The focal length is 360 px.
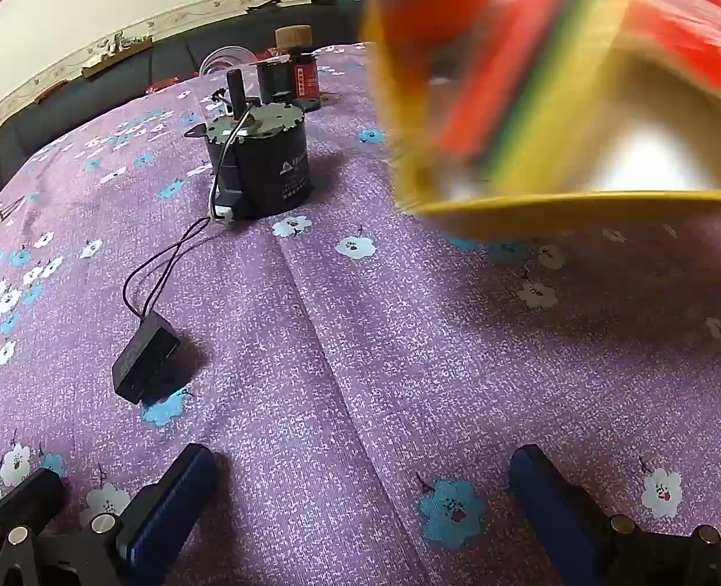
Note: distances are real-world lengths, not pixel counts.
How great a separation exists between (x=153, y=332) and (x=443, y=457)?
114 millimetres

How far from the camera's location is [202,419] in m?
0.116

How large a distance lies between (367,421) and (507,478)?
2.10 inches

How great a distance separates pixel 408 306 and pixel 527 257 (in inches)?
2.91

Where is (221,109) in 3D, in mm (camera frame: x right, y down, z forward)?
(-160, -222, 359)

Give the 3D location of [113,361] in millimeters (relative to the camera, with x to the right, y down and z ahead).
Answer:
(-114, 27, 134)

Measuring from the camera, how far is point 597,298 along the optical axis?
154 millimetres

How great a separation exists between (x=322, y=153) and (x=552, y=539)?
0.259m

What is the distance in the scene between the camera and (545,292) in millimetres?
156

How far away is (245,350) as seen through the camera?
0.137m

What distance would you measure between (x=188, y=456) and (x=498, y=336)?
0.124m

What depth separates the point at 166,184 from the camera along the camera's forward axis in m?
0.239

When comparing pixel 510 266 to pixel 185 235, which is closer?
pixel 510 266

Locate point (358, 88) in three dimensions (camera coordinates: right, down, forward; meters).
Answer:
(-0.003, -0.250, 0.382)

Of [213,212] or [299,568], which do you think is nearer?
[299,568]

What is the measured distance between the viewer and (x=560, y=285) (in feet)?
0.523

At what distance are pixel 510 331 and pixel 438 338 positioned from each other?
0.103 feet

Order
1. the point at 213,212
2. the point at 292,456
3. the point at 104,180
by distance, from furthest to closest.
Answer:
the point at 104,180 → the point at 213,212 → the point at 292,456

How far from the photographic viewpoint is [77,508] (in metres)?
0.086

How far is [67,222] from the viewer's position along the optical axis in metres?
0.225

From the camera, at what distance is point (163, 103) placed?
0.440m

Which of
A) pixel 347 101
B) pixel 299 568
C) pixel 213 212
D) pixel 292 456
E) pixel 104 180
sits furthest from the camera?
pixel 347 101
